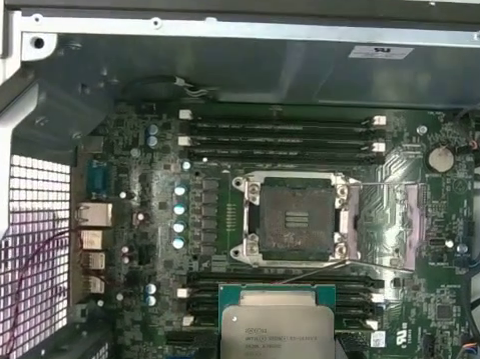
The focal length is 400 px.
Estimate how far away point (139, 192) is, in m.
0.316
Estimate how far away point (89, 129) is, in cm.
26.2
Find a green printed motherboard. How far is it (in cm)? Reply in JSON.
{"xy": [226, 192], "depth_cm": 31.7}
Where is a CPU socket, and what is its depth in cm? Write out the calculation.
Pixel: (300, 214)
Opposite edges: (243, 218), (354, 221)
Size in the image = √((354 − 243)² + (221 − 218)²) = 111 px
Actual size ≈ 8.6 cm
Distance from the camera = focal length × actual size ÷ size in the image = 400 × 8.6 ÷ 111 = 31.0 cm
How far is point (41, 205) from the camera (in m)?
0.239
